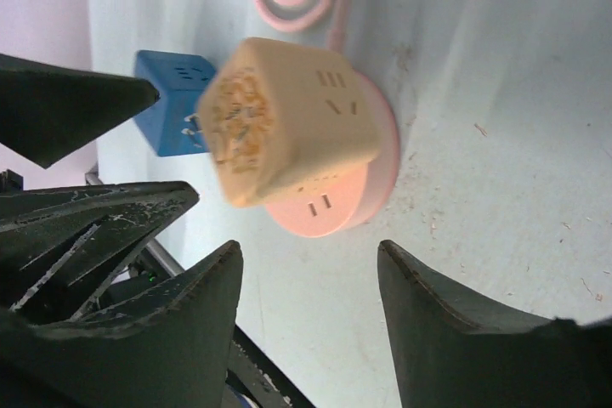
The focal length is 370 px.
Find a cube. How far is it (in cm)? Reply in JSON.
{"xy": [285, 118], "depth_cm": 13.3}
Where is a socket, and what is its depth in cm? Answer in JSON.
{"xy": [335, 208], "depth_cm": 20.1}
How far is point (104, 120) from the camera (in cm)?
20.2
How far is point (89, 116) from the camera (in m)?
0.196
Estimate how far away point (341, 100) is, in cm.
15.4
